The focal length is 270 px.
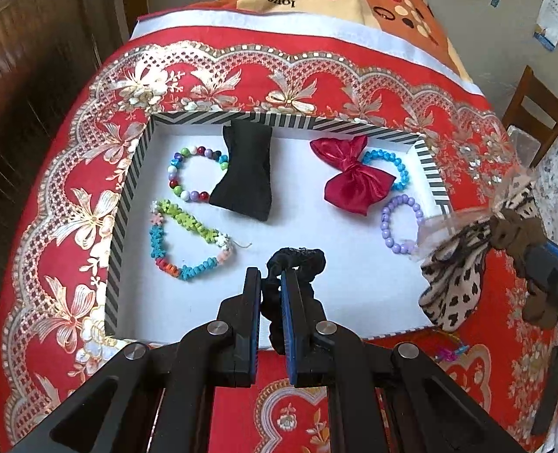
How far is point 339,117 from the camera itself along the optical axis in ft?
1.108

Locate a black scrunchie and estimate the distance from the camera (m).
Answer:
[294, 262], 0.125 m

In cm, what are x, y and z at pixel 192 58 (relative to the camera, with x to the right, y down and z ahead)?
(-12.3, -24.2, 31.9)

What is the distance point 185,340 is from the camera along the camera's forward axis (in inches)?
2.89

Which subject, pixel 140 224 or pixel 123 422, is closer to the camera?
pixel 123 422

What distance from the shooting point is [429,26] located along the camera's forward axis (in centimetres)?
42.4

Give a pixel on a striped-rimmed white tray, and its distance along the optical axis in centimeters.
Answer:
[122,216], 20.2 centimeters

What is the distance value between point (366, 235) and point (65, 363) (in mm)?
320

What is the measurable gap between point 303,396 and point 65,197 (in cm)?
31.3

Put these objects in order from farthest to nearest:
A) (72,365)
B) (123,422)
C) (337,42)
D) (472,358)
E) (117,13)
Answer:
(117,13)
(337,42)
(472,358)
(72,365)
(123,422)

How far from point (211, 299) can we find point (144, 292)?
0.058 m

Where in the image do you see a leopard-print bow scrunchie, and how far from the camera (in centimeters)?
[457,286], 13.4 centimeters

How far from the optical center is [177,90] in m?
0.315

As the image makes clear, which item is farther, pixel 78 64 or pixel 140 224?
pixel 78 64

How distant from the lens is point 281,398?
7.42 inches

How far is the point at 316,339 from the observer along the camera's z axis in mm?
77

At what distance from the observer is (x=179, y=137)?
0.904 ft

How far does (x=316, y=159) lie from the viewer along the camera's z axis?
0.962 feet

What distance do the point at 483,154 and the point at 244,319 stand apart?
0.509 metres

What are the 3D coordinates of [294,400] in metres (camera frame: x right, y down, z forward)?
(0.014, 0.145, 0.189)
